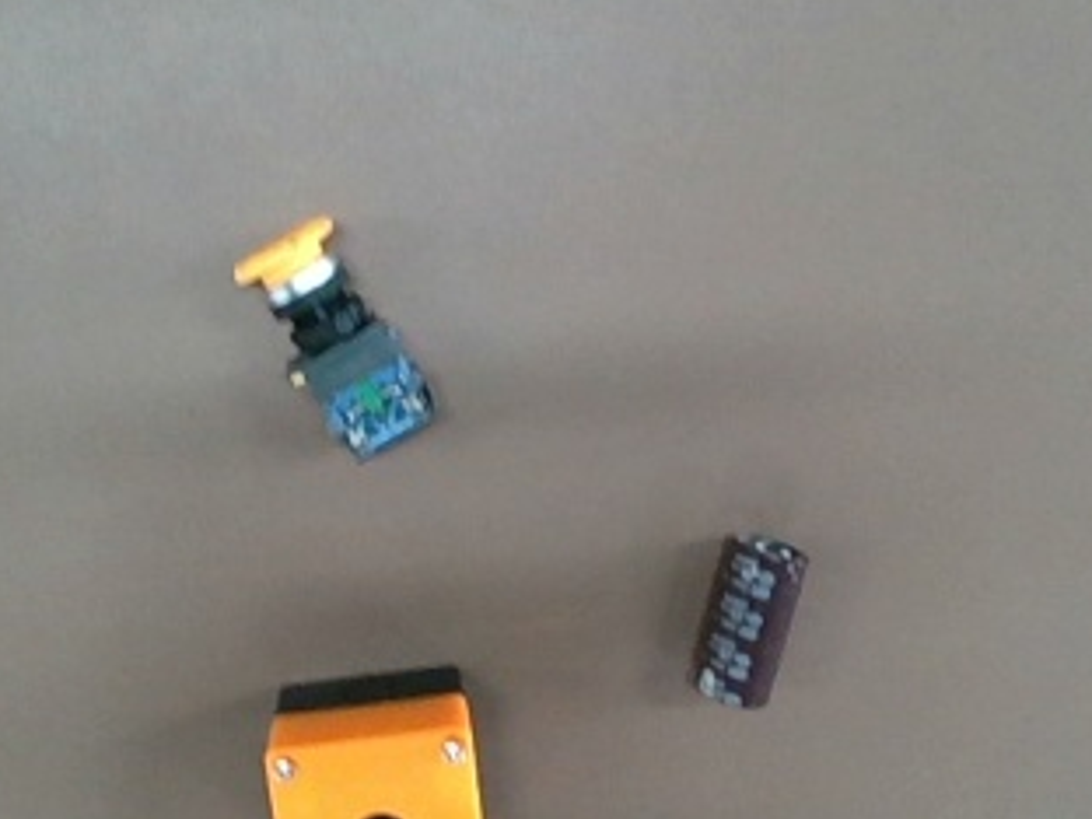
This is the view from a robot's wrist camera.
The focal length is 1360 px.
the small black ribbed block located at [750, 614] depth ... 51.2cm
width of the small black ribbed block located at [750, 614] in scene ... 3.4cm
